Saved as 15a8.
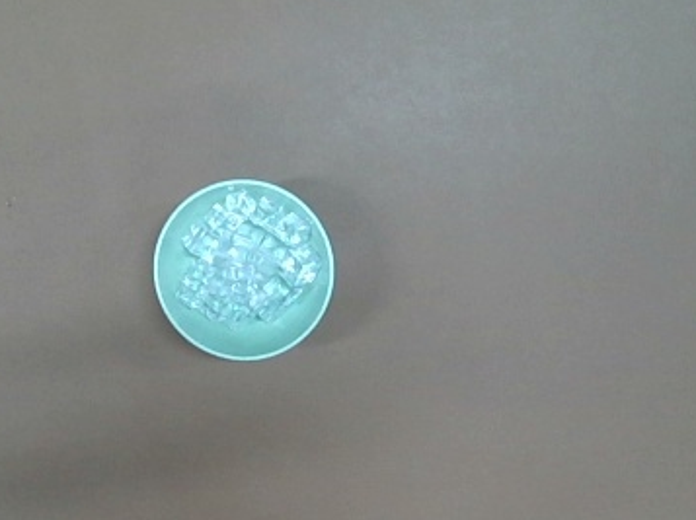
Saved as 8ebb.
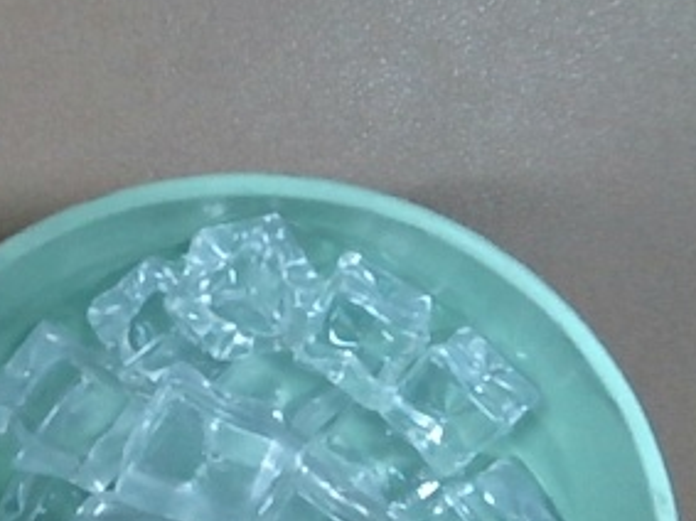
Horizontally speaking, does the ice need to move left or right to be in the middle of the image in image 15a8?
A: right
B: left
A
